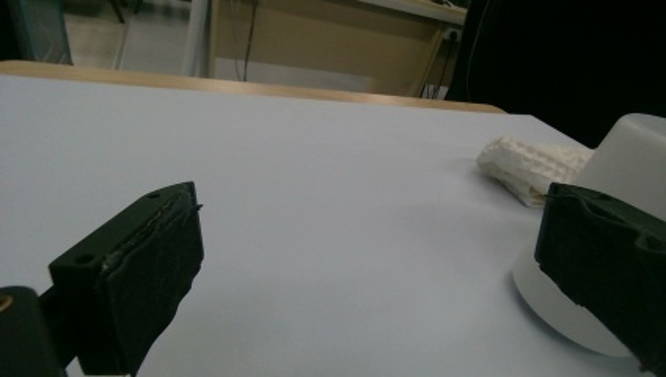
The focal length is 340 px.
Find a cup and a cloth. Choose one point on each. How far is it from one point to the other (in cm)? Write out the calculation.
Cup: pixel (621, 179), depth ≈ 18.3 cm
Cloth: pixel (528, 162), depth ≈ 32.1 cm
Gap in the image plane ≈ 3.5 cm
Depth gap = 32.1 − 18.3 = 13.8 cm
Total distance = √(gap in the image plane² + depth gap²) = √(3.5² + 13.8²) = 14.2 cm
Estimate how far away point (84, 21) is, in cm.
248.6
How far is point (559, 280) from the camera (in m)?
0.084
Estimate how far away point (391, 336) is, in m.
0.189
